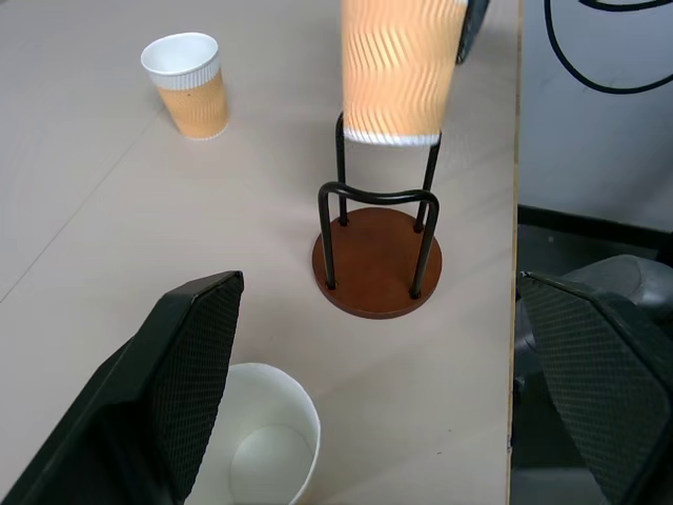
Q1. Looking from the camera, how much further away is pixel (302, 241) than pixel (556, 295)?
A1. Looks like 10.6 inches.

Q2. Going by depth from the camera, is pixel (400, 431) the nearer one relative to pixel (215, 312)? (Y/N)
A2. N

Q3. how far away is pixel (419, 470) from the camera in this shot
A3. Approximately 10.2 inches.

